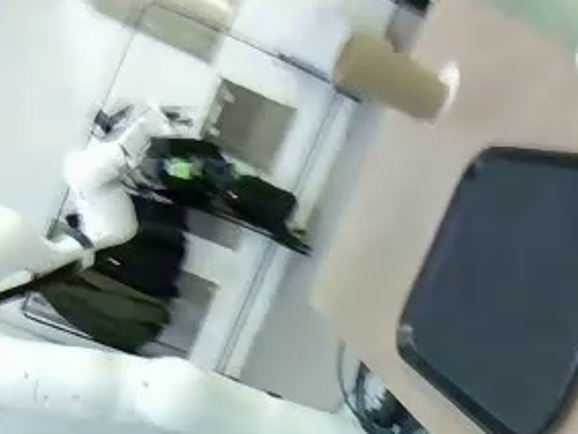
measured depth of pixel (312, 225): 4.5 m
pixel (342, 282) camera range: 1.1 m
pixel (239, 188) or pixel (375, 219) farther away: pixel (239, 188)
